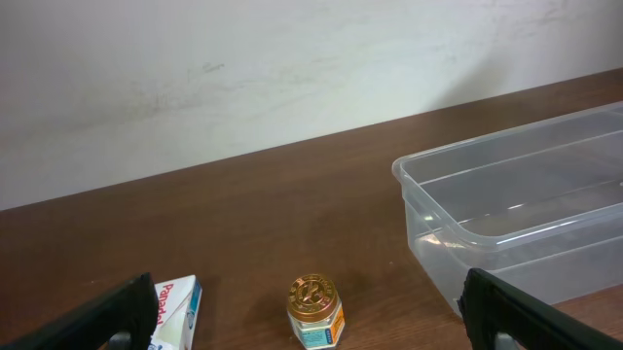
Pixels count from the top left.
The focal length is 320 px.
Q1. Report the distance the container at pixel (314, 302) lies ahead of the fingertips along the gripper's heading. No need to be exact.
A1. Still 0.10 m.

